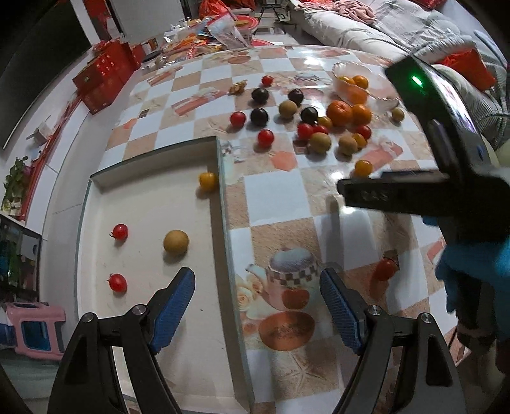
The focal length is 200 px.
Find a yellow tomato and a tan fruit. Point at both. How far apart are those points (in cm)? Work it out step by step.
Yellow tomato: pixel (207, 181), depth ≈ 20.3 cm
Tan fruit: pixel (176, 242), depth ≈ 17.4 cm
Difference across the image ≈ 6.7 cm
Depth difference = 20.3 - 17.4 = 2.9 cm
Straight-line distance = √(difference across the image² + depth difference²) = √(6.7² + 2.9²) = 7.3 cm
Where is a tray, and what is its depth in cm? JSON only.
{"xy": [223, 204], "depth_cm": 17.7}
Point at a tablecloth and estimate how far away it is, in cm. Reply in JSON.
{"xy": [271, 191], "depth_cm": 21.6}
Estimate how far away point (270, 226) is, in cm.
20.1
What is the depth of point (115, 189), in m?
0.235
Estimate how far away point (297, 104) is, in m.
0.266
